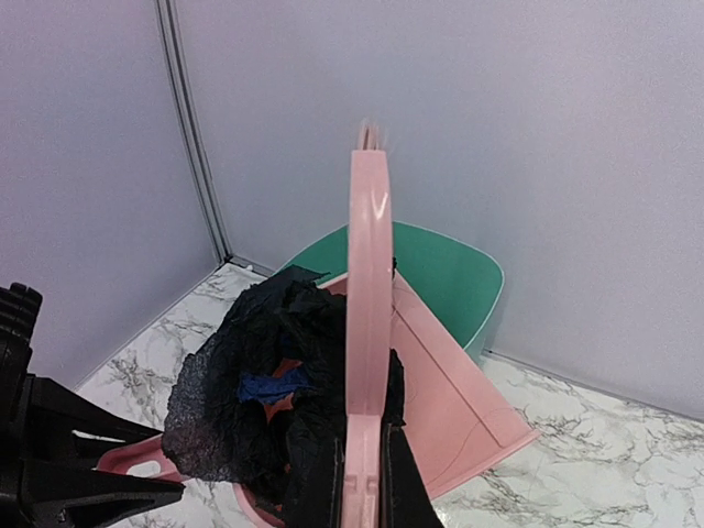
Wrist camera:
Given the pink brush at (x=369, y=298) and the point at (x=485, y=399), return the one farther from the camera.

the point at (x=485, y=399)

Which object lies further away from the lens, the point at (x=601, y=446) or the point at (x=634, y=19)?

the point at (x=601, y=446)

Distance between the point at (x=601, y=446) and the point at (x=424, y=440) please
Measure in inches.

approximately 18.7 inches

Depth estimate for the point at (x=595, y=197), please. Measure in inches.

approximately 15.1 inches

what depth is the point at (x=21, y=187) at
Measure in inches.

approximately 18.3 inches

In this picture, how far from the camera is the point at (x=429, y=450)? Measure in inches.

approximately 5.9 inches

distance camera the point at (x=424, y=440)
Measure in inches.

approximately 6.1 inches

